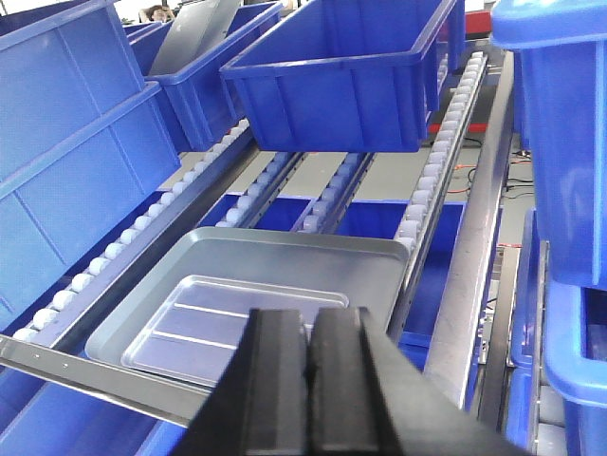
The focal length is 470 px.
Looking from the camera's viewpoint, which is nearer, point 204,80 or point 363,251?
point 363,251

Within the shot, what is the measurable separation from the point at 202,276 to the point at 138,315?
3.67 inches

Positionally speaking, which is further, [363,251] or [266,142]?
[266,142]

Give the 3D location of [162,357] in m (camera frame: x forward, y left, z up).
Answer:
(0.522, 0.155, -0.161)

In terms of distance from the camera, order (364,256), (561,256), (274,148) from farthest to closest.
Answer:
(274,148) > (364,256) > (561,256)

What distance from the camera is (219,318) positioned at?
1.845 feet

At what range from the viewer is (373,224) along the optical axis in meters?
1.40

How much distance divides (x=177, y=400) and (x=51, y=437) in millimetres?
609

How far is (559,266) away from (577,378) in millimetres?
74

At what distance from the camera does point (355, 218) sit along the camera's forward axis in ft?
4.64

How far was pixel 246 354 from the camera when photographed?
9.5 cm

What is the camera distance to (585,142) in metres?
0.26

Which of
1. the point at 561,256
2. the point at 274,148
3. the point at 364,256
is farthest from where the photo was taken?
the point at 274,148

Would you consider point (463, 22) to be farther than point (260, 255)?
Yes

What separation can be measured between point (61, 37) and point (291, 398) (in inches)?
29.39

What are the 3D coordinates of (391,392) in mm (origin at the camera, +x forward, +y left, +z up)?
(80, -15, -31)

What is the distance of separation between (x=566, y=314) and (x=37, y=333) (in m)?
0.60

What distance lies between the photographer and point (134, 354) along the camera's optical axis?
533mm

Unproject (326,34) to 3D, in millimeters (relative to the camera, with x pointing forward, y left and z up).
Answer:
(1060, -54, 397)

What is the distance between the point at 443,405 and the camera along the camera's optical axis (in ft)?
0.25

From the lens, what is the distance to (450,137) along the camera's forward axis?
79.1 centimetres

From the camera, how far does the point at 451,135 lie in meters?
0.80

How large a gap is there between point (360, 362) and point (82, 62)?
0.77 metres
